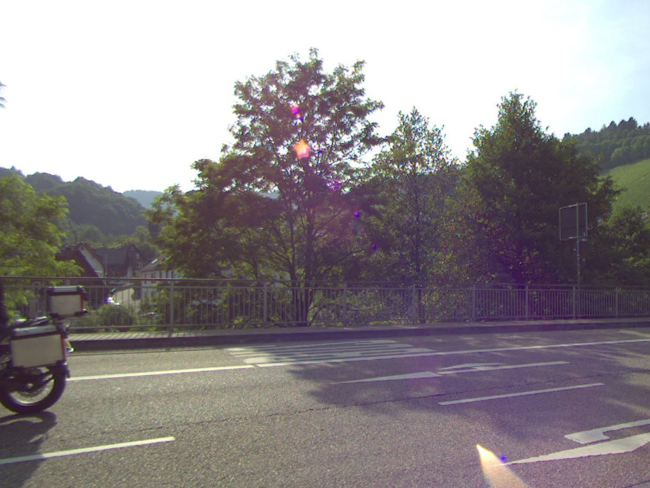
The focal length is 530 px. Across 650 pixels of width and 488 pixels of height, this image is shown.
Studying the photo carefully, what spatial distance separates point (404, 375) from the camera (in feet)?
25.3

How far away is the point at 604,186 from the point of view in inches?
1153

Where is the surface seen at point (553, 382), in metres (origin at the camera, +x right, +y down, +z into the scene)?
(3.24, 1.88, 7.07)

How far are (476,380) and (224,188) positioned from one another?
15962 mm

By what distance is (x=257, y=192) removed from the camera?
22.1 m

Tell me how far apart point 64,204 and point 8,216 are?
5.12ft

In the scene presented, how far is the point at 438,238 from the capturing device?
2314cm

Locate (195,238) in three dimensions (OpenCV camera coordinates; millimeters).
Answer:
(-5419, -207, 23435)

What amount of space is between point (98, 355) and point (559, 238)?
889 inches

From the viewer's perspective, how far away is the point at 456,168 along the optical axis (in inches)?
1106

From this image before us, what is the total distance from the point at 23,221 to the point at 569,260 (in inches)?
811

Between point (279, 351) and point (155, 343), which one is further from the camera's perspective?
point (279, 351)

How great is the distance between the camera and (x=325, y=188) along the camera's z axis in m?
19.6

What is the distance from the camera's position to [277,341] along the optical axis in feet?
38.1

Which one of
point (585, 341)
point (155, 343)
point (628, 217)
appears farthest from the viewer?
point (628, 217)

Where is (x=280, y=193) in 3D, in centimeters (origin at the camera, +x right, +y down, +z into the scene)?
(-162, -182, 2070)

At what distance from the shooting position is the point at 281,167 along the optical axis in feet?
60.0

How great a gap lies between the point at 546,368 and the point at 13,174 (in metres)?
14.8

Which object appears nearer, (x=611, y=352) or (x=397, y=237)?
(x=611, y=352)

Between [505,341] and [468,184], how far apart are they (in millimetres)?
13819

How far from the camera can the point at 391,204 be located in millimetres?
22467

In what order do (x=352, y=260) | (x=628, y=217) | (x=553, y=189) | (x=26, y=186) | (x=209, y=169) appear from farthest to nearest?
1. (x=628, y=217)
2. (x=553, y=189)
3. (x=209, y=169)
4. (x=352, y=260)
5. (x=26, y=186)

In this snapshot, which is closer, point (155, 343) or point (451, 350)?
point (155, 343)
